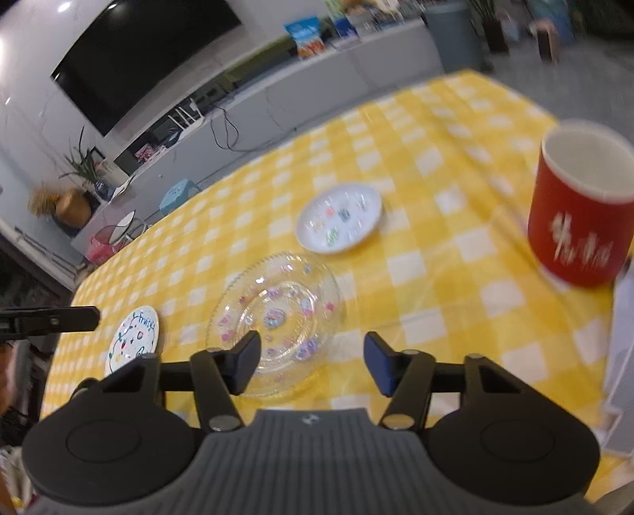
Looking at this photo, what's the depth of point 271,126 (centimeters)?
Approximately 155.0 cm.
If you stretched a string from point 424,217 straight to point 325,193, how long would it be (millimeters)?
Approximately 123 mm.
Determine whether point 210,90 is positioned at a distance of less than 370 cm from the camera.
Yes.
